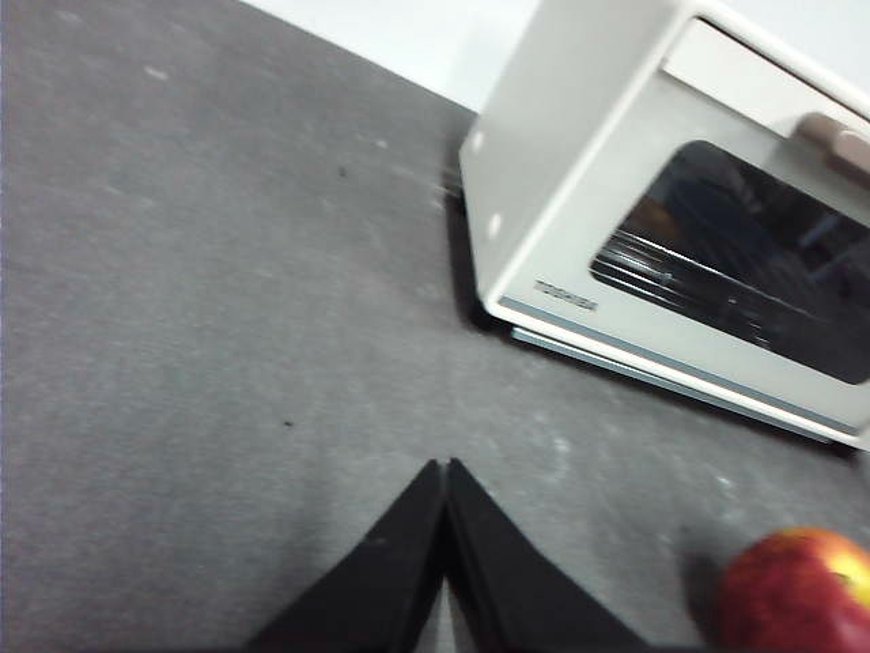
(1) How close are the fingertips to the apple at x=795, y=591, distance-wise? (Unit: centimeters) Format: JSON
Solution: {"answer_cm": 20.8}
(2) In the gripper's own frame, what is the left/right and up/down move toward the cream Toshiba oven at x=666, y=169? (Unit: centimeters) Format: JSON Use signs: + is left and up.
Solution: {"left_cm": -10.6, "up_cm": 3.8}
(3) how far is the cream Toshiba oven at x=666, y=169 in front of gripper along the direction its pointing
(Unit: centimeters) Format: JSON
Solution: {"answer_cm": 20.2}
